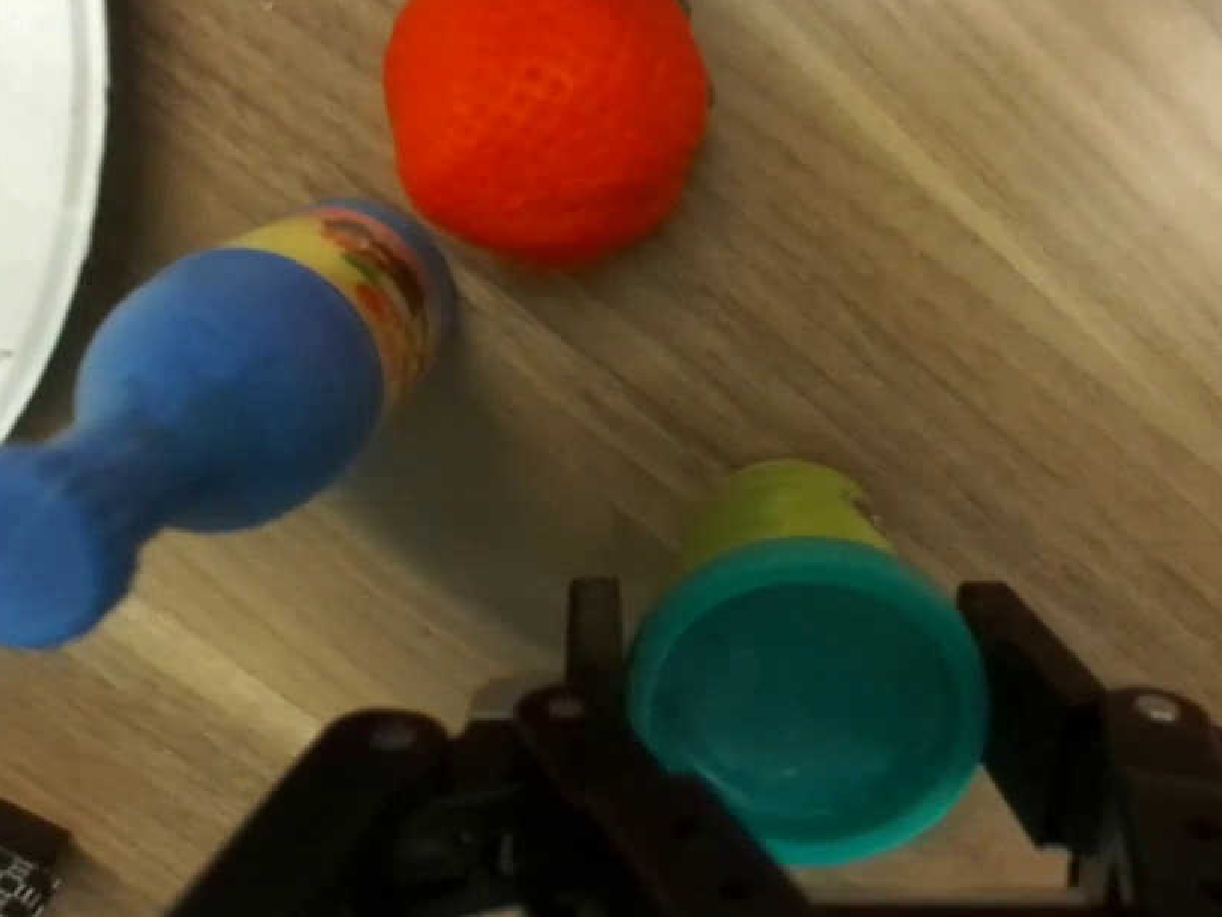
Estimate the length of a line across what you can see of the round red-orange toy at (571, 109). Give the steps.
Physical span: about 4.3 cm
Opposite edges: (386, 109), (708, 109)
Span in pixels = 708 - 386 = 322 px
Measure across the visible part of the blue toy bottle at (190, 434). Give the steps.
Physical span: about 2.8 cm
Opposite edges: (110, 313), (252, 526)
Span in pixels = sqrt((252 - 110)^2 + (526 - 313)^2) = 256 px
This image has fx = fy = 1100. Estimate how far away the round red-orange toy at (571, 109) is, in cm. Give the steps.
Depth = focal length * physical span / span in pixels = 1100 * 4.3 / 322 = 14.7 cm
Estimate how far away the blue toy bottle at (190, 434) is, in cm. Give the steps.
Depth = focal length * physical span / span in pixels = 1100 * 2.8 / 256 = 12.0 cm
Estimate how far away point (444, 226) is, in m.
0.146
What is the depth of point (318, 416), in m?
0.127
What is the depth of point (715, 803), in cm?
10.0
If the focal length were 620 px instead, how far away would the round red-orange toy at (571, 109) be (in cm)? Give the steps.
Depth = focal length * physical span / span in pixels = 620 * 4.3 / 322 = 8.3 cm
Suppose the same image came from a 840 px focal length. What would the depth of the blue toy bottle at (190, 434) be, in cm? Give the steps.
Depth = focal length * physical span / span in pixels = 840 * 2.8 / 256 = 9.2 cm
